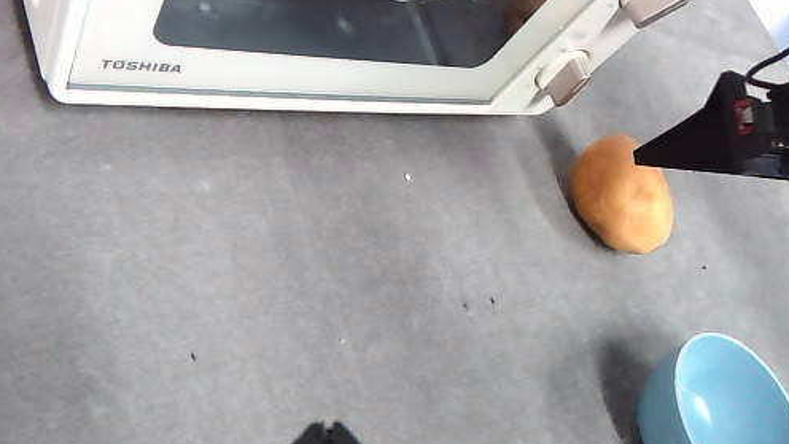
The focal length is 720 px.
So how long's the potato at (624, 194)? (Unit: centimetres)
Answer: 9.3 cm
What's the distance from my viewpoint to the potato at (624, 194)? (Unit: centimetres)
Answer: 52.8 cm
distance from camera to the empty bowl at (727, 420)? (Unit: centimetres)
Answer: 51.3 cm
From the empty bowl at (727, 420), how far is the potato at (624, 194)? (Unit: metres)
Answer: 0.176 m
